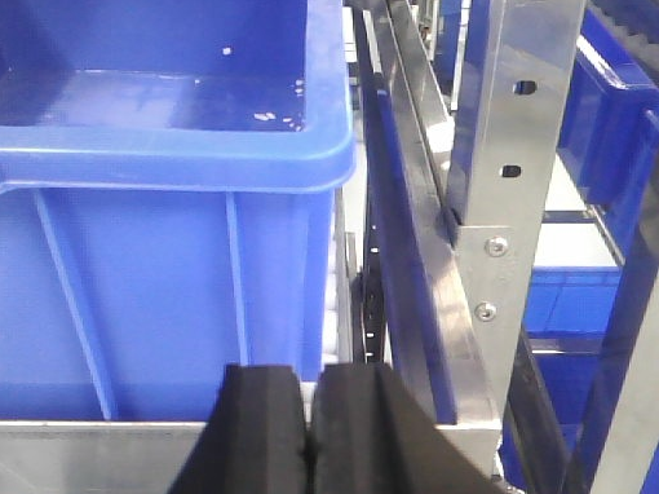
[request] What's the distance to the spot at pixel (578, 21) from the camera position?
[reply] 34 cm
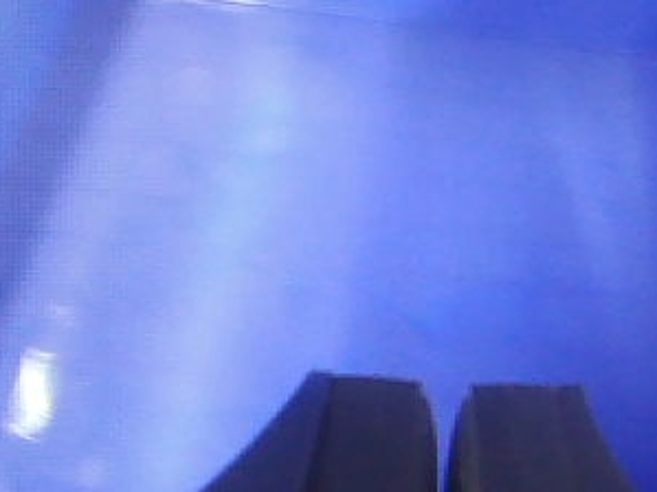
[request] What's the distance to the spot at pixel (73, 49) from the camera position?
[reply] 56 cm
